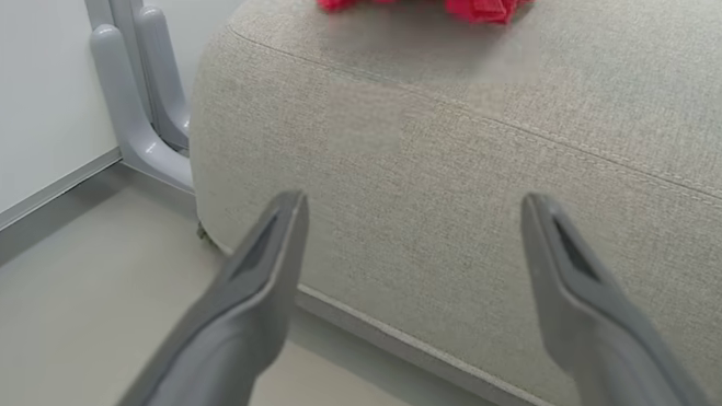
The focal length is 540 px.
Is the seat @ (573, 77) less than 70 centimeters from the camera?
yes

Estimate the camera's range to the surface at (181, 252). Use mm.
Approximately 678 millimeters.

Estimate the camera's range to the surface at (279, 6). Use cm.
It's about 44.2 centimeters away.

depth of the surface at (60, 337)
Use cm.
Its depth is about 57.8 centimeters.

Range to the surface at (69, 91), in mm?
It's 623 millimeters away.

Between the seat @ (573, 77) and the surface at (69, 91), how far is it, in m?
Estimated: 0.550 meters.

